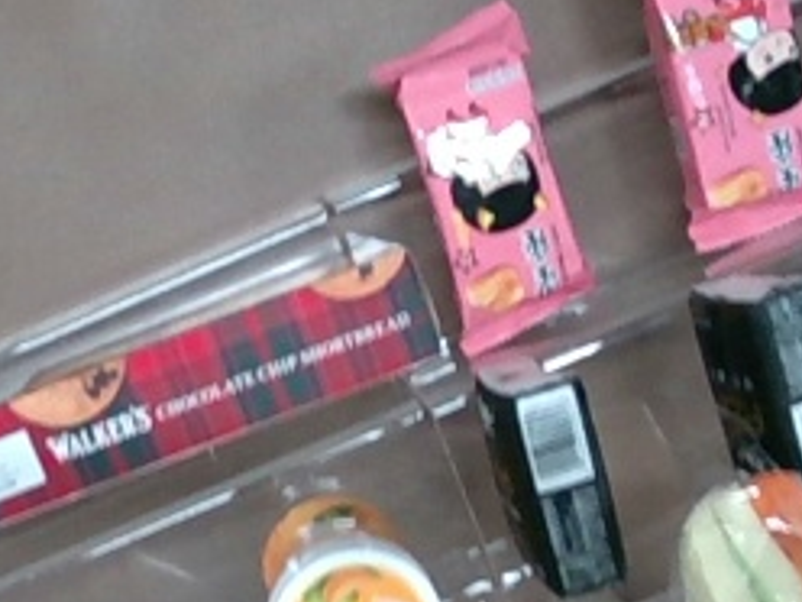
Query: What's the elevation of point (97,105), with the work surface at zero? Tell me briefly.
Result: Point (97,105) is 0.0cm above the work surface.
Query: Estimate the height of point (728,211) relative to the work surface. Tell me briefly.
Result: Measured up from the work surface, point (728,211) is at 5.9cm.
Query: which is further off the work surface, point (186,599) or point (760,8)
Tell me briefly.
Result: Of point (186,599) and point (760,8), point (760,8) is higher.
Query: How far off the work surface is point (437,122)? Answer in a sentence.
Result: Relative to the work surface, the height of point (437,122) is 6.6cm.
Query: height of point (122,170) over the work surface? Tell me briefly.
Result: Measured up from the work surface, point (122,170) is at 0.0cm.
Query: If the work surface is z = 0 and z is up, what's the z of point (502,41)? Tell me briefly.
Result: Point (502,41) is 5.9cm above the work surface.
